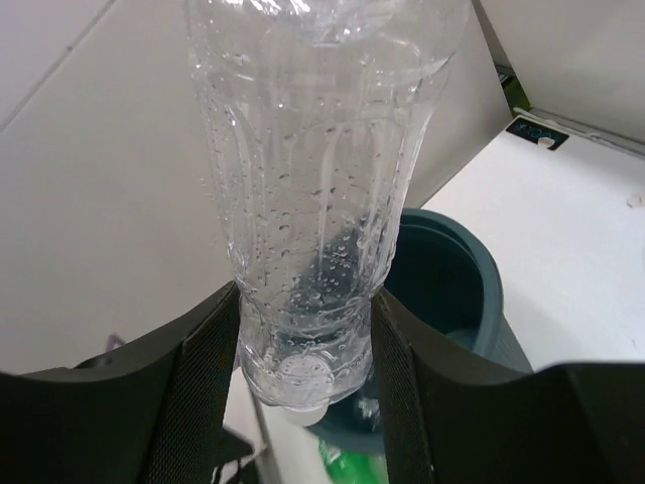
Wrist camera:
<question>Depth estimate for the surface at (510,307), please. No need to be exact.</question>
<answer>Approx. 21 inches</answer>
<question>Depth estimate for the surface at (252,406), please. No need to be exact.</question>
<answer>Approx. 29 inches</answer>
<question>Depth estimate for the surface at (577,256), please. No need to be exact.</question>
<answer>Approx. 20 inches</answer>
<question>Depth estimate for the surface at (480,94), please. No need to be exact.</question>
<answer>Approx. 28 inches</answer>
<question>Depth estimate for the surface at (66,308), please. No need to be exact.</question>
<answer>Approx. 26 inches</answer>
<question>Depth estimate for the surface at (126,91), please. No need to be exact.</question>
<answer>Approx. 20 inches</answer>
